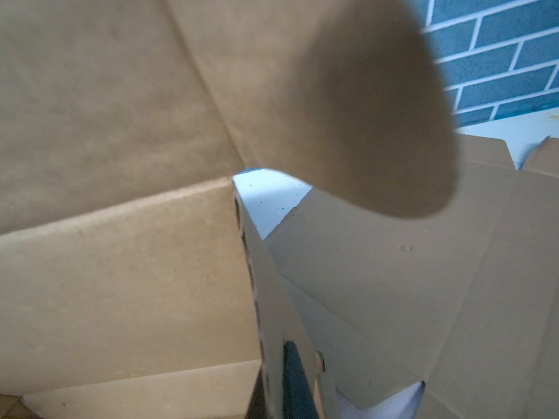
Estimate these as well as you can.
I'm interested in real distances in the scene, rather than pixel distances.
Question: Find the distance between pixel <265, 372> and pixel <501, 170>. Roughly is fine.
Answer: 37 cm

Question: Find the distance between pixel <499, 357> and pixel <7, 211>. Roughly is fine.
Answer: 30 cm

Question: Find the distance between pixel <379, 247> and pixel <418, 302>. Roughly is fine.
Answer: 6 cm

